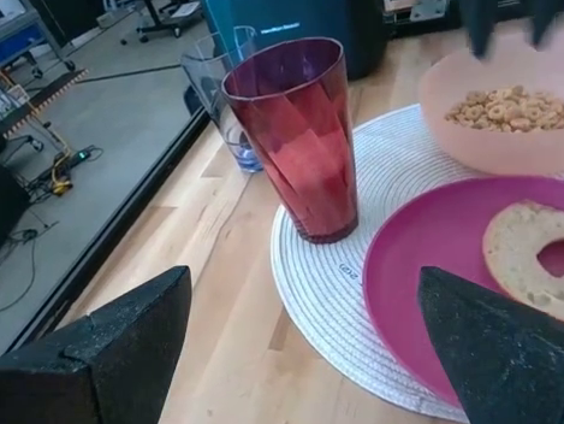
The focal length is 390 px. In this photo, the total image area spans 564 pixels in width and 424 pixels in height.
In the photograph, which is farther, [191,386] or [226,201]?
[226,201]

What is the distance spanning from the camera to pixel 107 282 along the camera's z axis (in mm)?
415

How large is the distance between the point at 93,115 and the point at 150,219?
3.212m

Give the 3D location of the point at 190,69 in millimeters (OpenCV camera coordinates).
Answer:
(-94, -146, 396)

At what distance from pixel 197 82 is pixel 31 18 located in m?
4.804

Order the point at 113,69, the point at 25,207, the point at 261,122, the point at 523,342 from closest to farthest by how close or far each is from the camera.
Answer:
the point at 523,342, the point at 261,122, the point at 25,207, the point at 113,69

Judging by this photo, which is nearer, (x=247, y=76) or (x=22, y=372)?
(x=22, y=372)

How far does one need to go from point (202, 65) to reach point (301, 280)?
0.754 ft

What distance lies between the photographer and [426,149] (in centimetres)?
41.3

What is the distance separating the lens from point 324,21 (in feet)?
1.659

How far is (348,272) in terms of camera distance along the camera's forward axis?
0.330m

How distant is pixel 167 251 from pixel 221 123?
0.505 feet

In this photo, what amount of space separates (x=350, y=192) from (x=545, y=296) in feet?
0.507

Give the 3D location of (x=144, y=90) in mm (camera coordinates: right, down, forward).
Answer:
(-1165, -1026, 3272)

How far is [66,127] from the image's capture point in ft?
10.494

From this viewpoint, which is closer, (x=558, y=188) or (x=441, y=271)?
(x=441, y=271)

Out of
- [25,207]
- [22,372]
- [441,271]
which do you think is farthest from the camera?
[25,207]

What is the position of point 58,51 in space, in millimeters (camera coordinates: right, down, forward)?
(-2565, -1840, 4367)

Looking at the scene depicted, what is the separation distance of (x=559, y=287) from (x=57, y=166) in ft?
9.711

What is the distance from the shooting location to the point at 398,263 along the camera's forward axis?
0.306m

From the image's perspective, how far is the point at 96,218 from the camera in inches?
82.10

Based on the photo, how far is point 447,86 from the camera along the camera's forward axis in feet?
1.326

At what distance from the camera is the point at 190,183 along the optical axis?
0.505 metres
